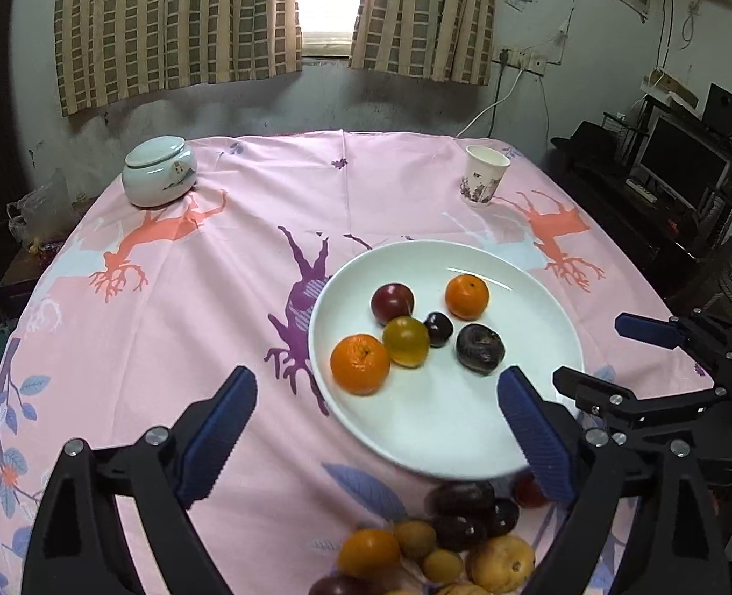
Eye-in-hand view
What is the true 3D distance from the small dark plum near [437, 328] to the yellow-green fruit near [405, 341]?
a) 9.6 cm
b) 6.3 cm
c) 4.1 cm
Answer: c
what is distance of the lidded ceramic jar near [160, 177] to the camera
a) 20.4 cm
b) 10.2 cm
c) 40.8 cm
Answer: c
What depth would a depth sensor at the camera report for the small dark plum near [437, 328]?
a) 16.2 cm
b) 29.0 cm
c) 51.9 cm
Answer: b
In this picture, how far from the camera is the red plum near [391, 304]?
a) 28.8 cm
b) 15.2 cm
Answer: a
Please give distance of the lidded ceramic jar near [160, 177] from the larger dark fruit near [478, 349].
a) 86.8 cm
b) 48.8 cm
c) 27.4 cm
d) 154.6 cm
Answer: b
Checking: how far is the paper cup near [484, 175] from my camera right now?
a) 21.2 cm
b) 44.5 cm
Answer: b
Is the larger dark fruit near [478, 349] farther from the camera than the spot at [461, 135], or is it the other way around?
a) the spot at [461, 135]
b) the larger dark fruit near [478, 349]
Answer: a
Is the spot at [444, 0] set back farther from the camera than the white plate near [430, 420]?
a) No
b) Yes
Answer: b
